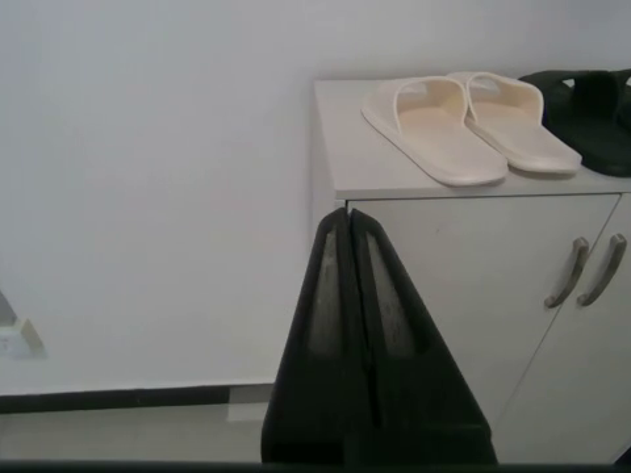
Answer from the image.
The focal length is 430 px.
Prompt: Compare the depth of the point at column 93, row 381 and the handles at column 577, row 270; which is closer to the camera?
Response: the handles at column 577, row 270

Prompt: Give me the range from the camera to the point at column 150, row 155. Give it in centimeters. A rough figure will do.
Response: 52 centimeters

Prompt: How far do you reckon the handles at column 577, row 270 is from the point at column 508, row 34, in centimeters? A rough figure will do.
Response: 29 centimeters

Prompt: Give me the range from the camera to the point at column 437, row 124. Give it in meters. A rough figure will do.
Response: 0.34 meters

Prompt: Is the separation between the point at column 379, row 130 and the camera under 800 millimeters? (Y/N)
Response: Y

